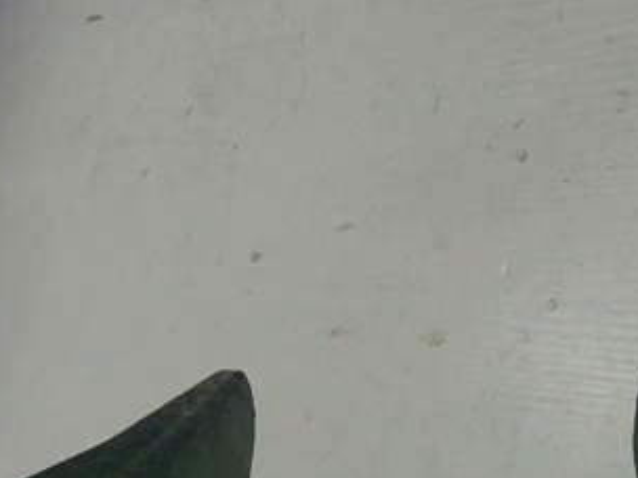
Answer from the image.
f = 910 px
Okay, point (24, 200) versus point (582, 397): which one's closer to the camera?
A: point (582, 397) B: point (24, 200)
A

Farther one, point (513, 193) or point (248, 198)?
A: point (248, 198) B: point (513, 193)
A

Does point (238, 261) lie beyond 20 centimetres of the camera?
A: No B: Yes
B

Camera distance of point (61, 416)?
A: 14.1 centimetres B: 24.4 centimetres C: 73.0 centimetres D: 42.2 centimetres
D

